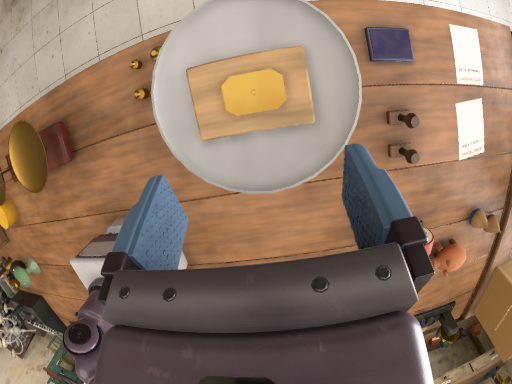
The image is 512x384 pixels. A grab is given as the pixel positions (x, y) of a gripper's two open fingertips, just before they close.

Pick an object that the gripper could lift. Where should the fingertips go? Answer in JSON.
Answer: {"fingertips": [[242, 51], [258, 134]]}

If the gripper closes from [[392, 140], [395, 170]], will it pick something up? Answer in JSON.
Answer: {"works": false, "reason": "misses"}

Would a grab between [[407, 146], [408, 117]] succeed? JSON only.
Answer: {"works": false, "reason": "finger_hits_object"}

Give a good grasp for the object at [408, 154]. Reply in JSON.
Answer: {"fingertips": [[406, 166], [407, 139]]}

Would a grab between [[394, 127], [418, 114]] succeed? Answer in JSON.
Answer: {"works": true}

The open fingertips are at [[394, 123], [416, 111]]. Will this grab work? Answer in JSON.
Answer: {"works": true}

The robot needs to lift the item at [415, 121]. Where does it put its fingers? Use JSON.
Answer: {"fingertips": [[403, 131], [408, 106]]}

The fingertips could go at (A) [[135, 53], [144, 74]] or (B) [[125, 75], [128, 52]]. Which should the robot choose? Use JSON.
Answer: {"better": "A", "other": "misses"}

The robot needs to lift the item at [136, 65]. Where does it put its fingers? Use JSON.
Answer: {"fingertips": [[137, 53], [139, 76]]}

